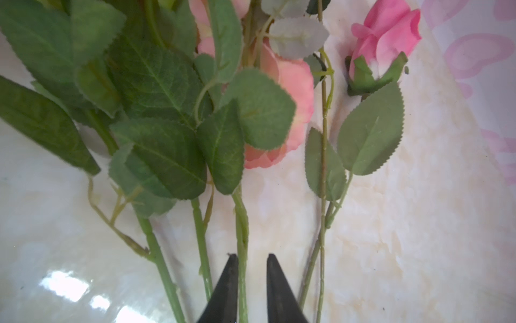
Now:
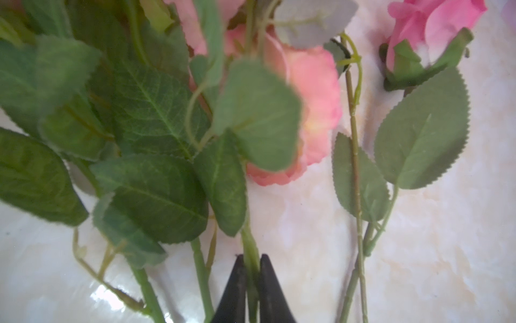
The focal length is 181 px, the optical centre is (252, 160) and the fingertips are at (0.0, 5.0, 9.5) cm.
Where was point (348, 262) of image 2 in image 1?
[312, 236]
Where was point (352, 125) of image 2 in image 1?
[323, 125]
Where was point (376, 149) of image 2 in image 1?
[339, 143]
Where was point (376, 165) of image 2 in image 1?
[337, 155]
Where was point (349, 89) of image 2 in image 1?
[323, 95]
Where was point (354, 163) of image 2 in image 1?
[323, 156]
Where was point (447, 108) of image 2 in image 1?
[389, 113]
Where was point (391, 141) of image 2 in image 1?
[350, 137]
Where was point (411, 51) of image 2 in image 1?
[366, 65]
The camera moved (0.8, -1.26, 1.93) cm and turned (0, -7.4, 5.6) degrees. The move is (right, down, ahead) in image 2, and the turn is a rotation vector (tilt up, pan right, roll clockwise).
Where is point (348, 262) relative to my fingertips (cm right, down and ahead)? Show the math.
Match in image 1: (312, 236)
Lens distortion: small
Corrected for the turn = (312, 236) rotated by (0, 7.4, -5.6) degrees = (347, 233)
Disparity in y = 233 - 262 = -29 px
Pixels from centre = 233 - 160 = 73 px
Depth = (focal length · move down - pixels from centre · move ahead) / disparity = (181 · (-1.26) - 73 · 1.93) / (-29) = (-228.06 - 140.89) / (-29) = -368.95 / (-29) = 12.7 cm
Right of the camera ≈ 6.8 cm
Down from the camera ≈ 6.7 cm
From the fingertips = (right, down, depth) - fingertips = (6.8, 6.7, 12.7) - (0.0, 5.0, 9.5) = (6.8, 1.7, 3.2) cm
Between the fingers? no
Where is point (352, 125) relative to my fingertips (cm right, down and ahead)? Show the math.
Match in image 1: (323, 125)
Lens distortion: small
Corrected for the turn = (323, 125) rotated by (0, 7.4, -5.6) degrees = (347, 114)
Disparity in y = 114 - 125 = -11 px
Pixels from centre = 114 - 160 = -46 px
Depth = (focal length · move down - pixels from centre · move ahead) / disparity = (181 · (-1.26) - (-46) · 1.93) / (-11) = (-228.06 - (-88.78)) / (-11) = -139.28 / (-11) = 12.7 cm
Right of the camera = (x - centre x) · depth / focal length = (352 - 252) · 12.7 / 181 = 7.0 cm
Down from the camera = (y - centre y) · depth / focal length = (125 - 160) · 12.7 / 181 = -2.5 cm
From the fingertips = (right, down, depth) - fingertips = (7.0, -2.5, 12.7) - (0.0, 5.0, 9.5) = (7.0, -7.5, 3.2) cm
Between the fingers? no
